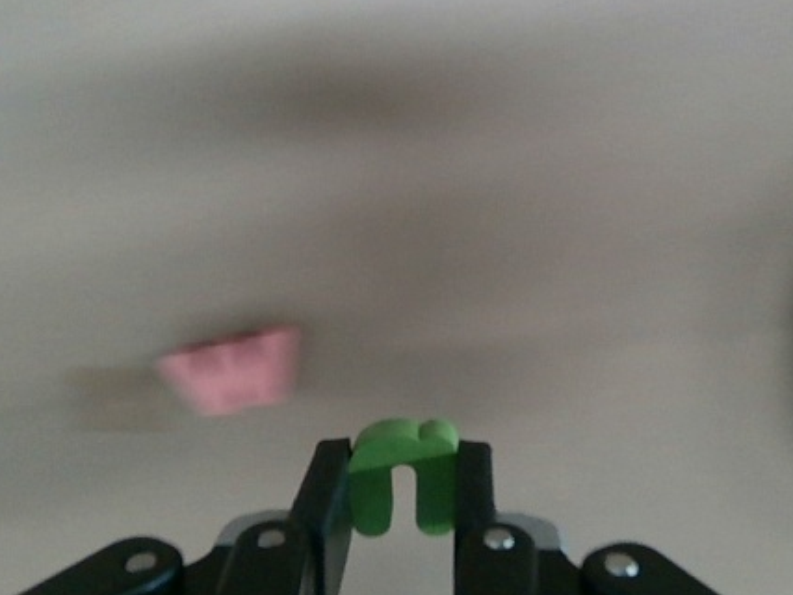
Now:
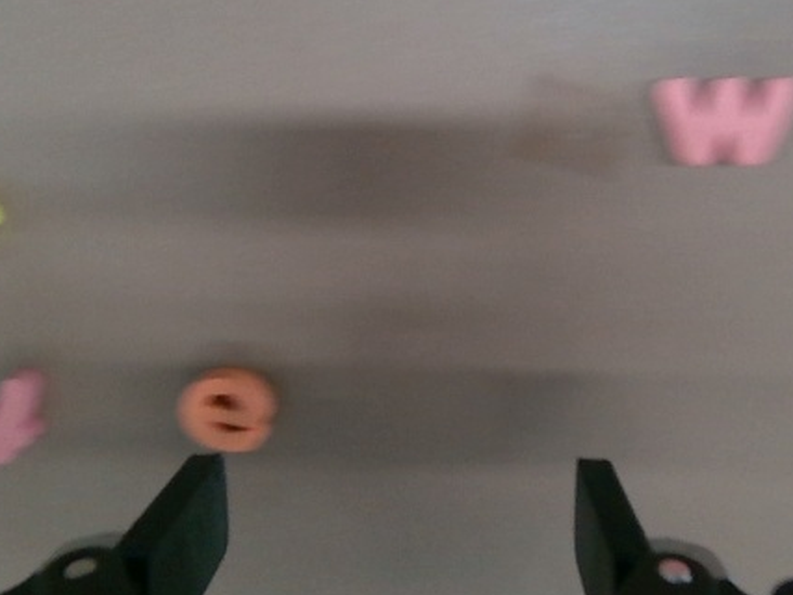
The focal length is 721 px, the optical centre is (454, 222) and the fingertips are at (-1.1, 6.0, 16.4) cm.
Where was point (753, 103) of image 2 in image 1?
[250, 355]
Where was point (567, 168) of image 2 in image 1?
[120, 428]
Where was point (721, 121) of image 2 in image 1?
[225, 374]
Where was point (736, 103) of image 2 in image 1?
[234, 359]
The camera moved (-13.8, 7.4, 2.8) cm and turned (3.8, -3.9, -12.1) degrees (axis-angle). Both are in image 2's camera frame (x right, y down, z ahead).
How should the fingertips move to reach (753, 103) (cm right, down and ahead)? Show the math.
Same point in image 1: (250, 355)
Lens distortion: small
Without the rotation = (250, 355) rotated by (-3.8, 3.9, 12.1) degrees = (272, 361)
Disparity in x = 272 - 753 = -481 px
Pixels from centre = 272 - 454 = -182 px
Depth = (focal length * move right - pixels from centre * move ahead) / disparity = (721 * (-13.8) - (-182) * 2.8) / (-481) = (-9949.8 - (-509.6)) / (-481) = -9440.2 / (-481) = 19.6 cm
Right of the camera = (x - centre x) * depth / focal length = (753 - 454) * 19.6 / 721 = 8.1 cm
Down from the camera = (y - centre y) * depth / focal length = (103 - 222) * 19.6 / 721 = -3.2 cm
Offset = (right, down, depth) - fingertips = (8.1, -3.2, 19.6) - (-1.1, 6.0, 16.4) = (9.2, -9.2, 3.2) cm
If I closed now, would that point be between the fingertips? no
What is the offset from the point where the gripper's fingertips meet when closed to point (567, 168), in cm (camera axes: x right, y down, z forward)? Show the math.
Same point in image 1: (120, 428)
Lens distortion: small
Without the rotation = (120, 428) rotated by (-3.8, 3.9, 12.1) degrees = (132, 404)
Disparity in x = 132 - 567 = -435 px
Pixels from centre = 132 - 454 = -322 px
Depth = (focal length * move right - pixels from centre * move ahead) / disparity = (721 * (-13.8) - (-322) * 2.8) / (-435) = (-9949.8 - (-901.6)) / (-435) = -9048.2 / (-435) = 20.8 cm
Right of the camera = (x - centre x) * depth / focal length = (567 - 454) * 20.8 / 721 = 3.3 cm
Down from the camera = (y - centre y) * depth / focal length = (168 - 222) * 20.8 / 721 = -1.6 cm
Offset = (right, down, depth) - fingertips = (3.3, -1.6, 20.8) - (-1.1, 6.0, 16.4) = (4.4, -7.6, 4.4) cm
If I closed now, would that point be between the fingertips? no
